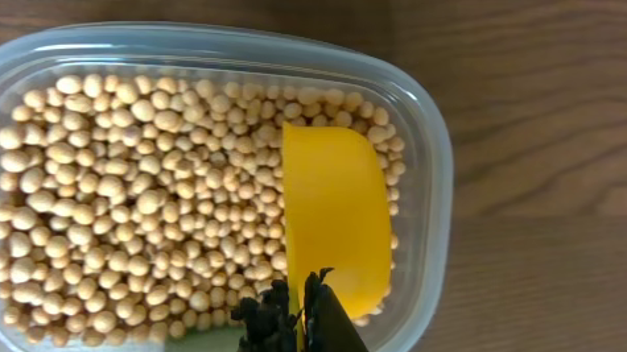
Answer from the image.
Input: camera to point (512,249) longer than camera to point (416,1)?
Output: yes
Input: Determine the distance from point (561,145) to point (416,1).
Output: around 4.8 inches
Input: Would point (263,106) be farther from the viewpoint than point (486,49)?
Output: no
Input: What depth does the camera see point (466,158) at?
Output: around 9.4 inches
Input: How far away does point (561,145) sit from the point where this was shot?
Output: around 10.0 inches
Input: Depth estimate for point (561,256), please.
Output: around 10.5 inches
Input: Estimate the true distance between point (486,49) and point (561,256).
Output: around 5.2 inches
